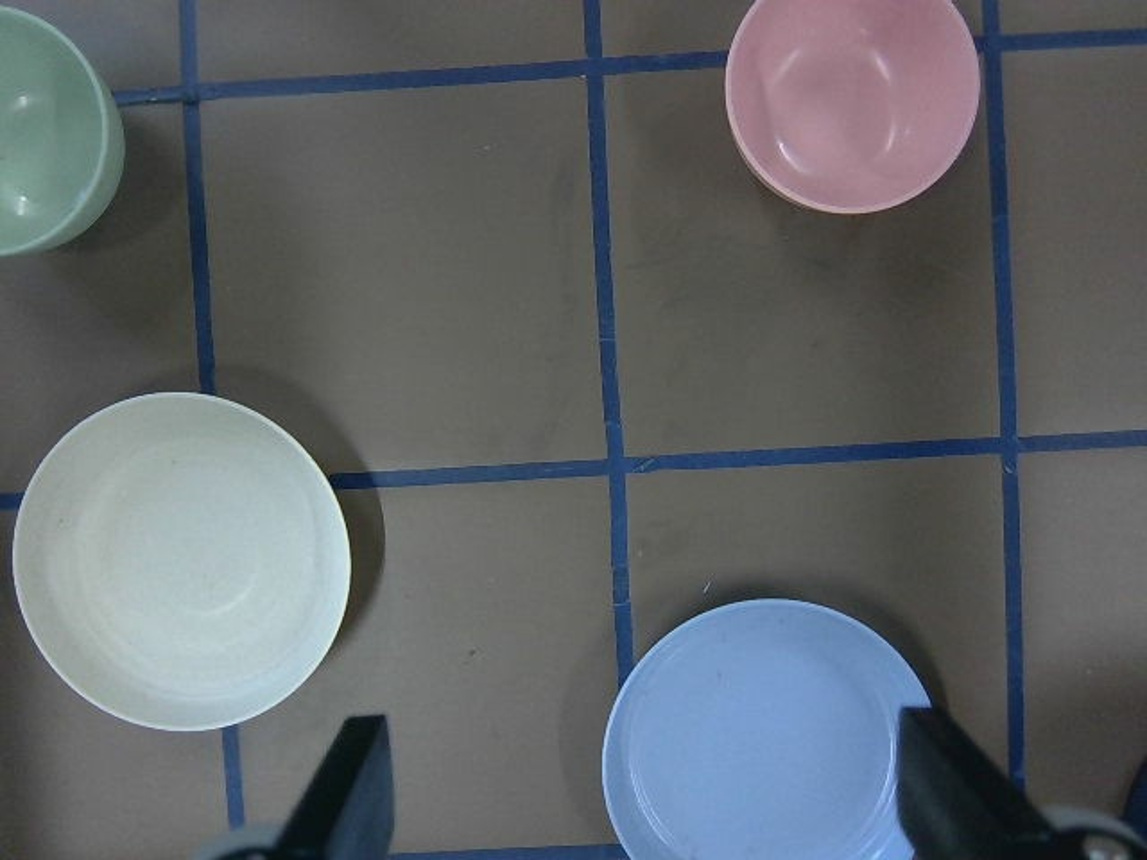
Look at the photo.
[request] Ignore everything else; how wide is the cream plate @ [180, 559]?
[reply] Somewhere near 19.6 centimetres.
